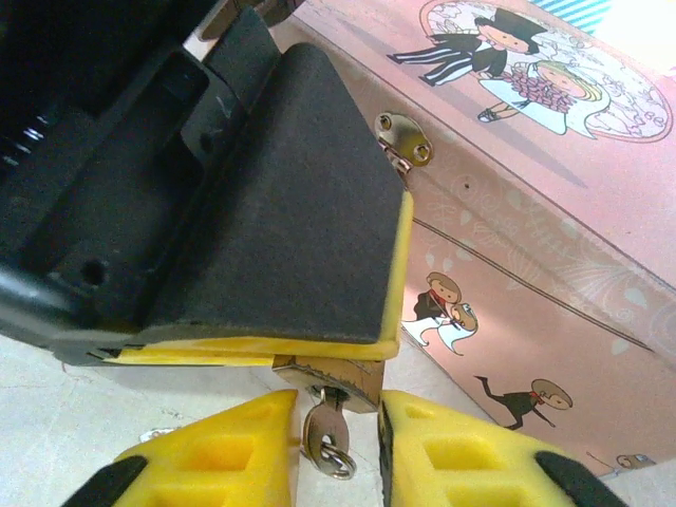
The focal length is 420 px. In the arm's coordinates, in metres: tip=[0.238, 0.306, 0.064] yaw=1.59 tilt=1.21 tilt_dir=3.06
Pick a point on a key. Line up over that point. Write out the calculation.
Key: at (321, 427)
Spot straight below the gripper: (339, 411)
Gap right in the image: about -0.004 m
Gap up in the image: about -0.004 m
Image right, in the arm's axes = (cos(yaw), sin(yaw)) = (cos(1.59), sin(1.59)) = (-0.019, 1.000)
Image up, in the arm's axes = (-sin(yaw), cos(yaw)) = (-1.000, -0.019)
Move = gap right * image right + gap up * image up = -0.004 * (-0.019, 1.000) + (-0.004) * (-1.000, -0.019) = (0.004, -0.004) m
Goal = tip + move = (0.238, 0.306) + (0.004, -0.004) = (0.242, 0.302) m
Length of the move = sqrt(0.004^2 + (-0.004)^2) = 0.006 m
Lined up to begin with (within 0.02 m)? 0.006 < 0.02, so yes
